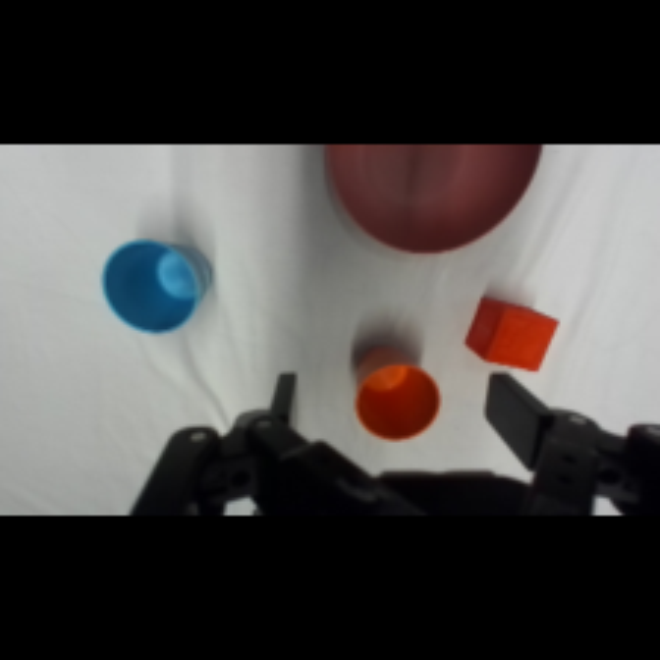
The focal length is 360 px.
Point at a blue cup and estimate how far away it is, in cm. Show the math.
Position in the image: (154, 287)
Edges: (157, 243), (157, 331)
Size in the image = 331 - 243 = 88 px
Real size ≈ 8.8 cm
Depth = focal length * real size / size in the image = 360 * 8.8 / 88 = 36.0 cm
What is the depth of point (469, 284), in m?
0.387
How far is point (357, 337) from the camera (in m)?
0.401
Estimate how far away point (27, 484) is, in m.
0.448
